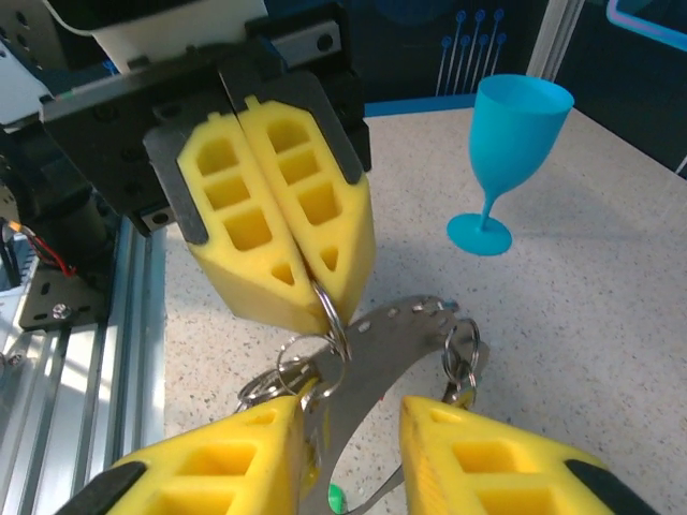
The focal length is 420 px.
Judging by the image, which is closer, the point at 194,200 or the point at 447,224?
the point at 194,200

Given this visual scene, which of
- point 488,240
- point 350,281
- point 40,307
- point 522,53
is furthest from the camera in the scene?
point 522,53

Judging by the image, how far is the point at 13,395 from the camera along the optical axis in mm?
320

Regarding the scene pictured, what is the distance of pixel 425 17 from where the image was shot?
2.253 ft

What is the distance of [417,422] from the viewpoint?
3.00 inches

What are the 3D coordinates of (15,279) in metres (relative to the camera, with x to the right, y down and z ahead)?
(-0.320, 0.017, 0.404)

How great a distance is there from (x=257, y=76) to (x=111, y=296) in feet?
1.130

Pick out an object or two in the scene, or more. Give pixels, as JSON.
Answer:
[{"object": "thin grey metal keyring", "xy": [392, 336]}]

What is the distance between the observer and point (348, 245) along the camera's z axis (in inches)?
4.29

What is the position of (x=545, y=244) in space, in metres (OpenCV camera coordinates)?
(0.230, -0.020, 0.479)

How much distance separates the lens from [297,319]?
10.7cm

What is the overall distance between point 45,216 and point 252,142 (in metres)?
0.327

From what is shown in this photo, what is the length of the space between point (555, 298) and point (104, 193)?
0.407 metres

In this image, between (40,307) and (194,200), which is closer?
(194,200)

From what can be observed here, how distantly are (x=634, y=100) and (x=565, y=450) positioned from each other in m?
0.778

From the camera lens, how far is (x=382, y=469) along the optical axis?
0.294m

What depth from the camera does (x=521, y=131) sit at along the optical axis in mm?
354

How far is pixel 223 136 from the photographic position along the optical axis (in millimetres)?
118
